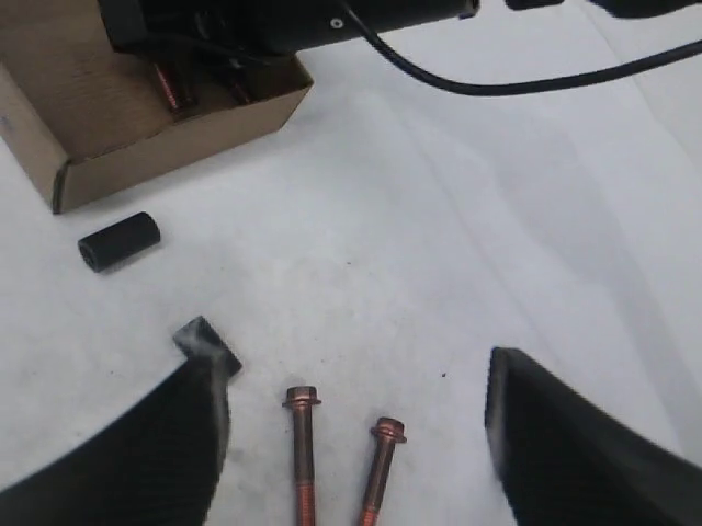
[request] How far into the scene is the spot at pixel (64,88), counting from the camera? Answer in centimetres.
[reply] That's 29.4 cm.
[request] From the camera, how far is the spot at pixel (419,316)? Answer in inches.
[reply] I'd say 13.9 in.
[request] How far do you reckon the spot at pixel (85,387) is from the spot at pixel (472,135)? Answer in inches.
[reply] My estimate is 13.5 in.
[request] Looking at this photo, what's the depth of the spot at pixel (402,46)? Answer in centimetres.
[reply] The camera is 45.3 cm from the spot at pixel (402,46).
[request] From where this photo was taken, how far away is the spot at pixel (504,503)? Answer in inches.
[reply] 12.9 in or so.
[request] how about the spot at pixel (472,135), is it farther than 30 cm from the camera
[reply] Yes.
